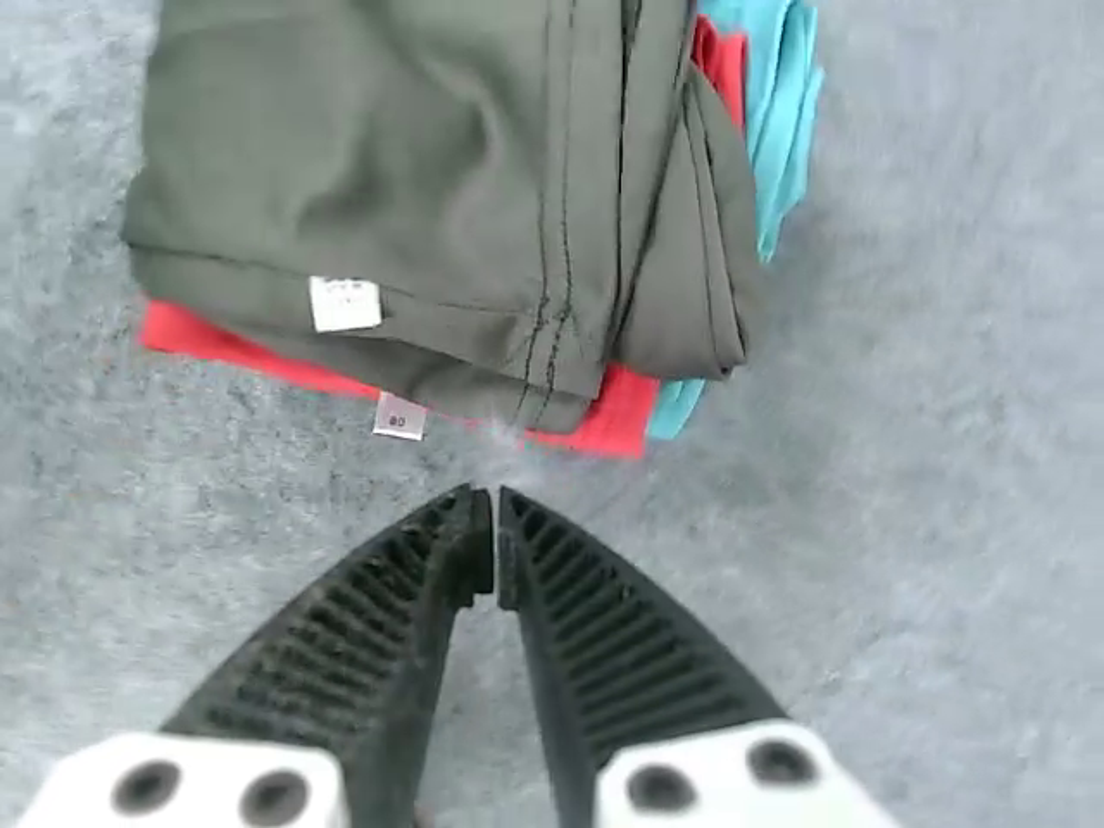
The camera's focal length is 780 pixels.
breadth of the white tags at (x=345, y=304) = 1.6 cm
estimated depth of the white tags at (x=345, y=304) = 18.7 cm
